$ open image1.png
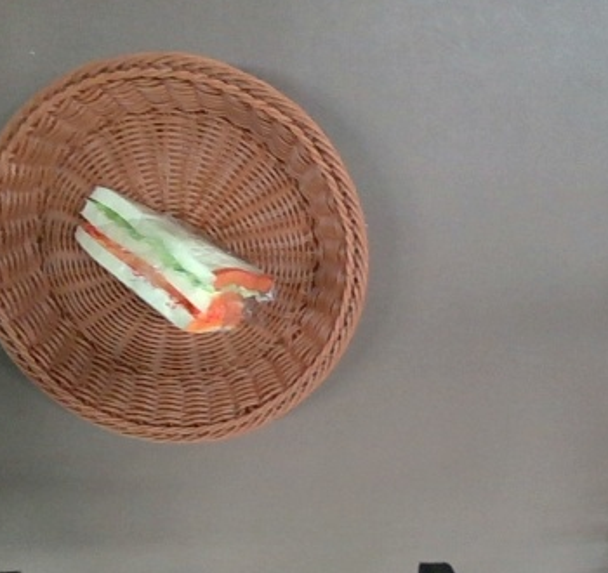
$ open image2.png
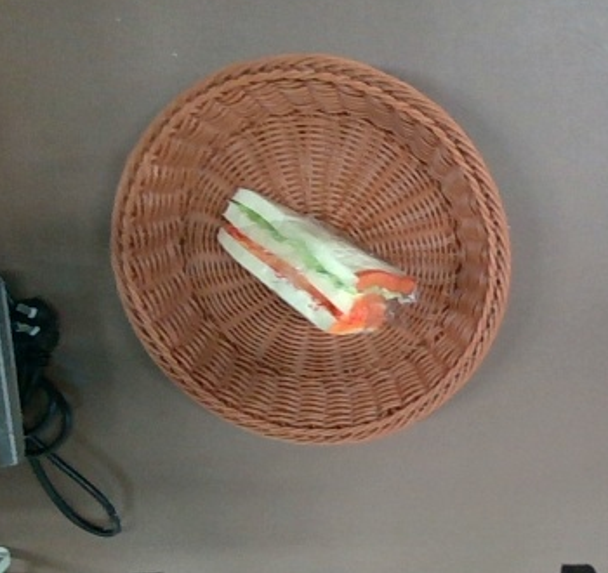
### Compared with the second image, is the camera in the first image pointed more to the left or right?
right

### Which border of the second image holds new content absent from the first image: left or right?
left

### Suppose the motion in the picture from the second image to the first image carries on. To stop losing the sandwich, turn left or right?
left

